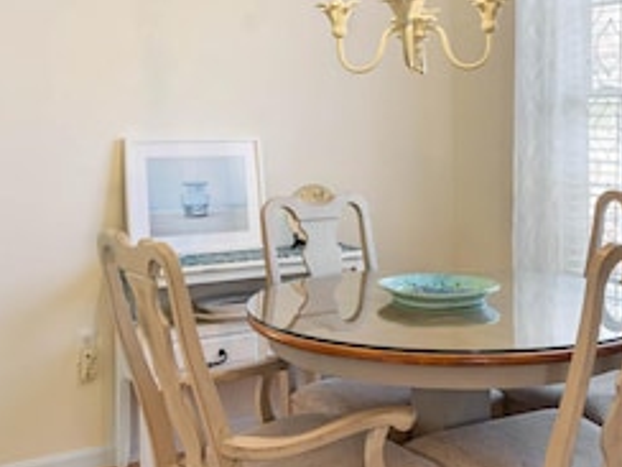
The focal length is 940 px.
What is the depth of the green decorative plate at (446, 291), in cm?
249.4
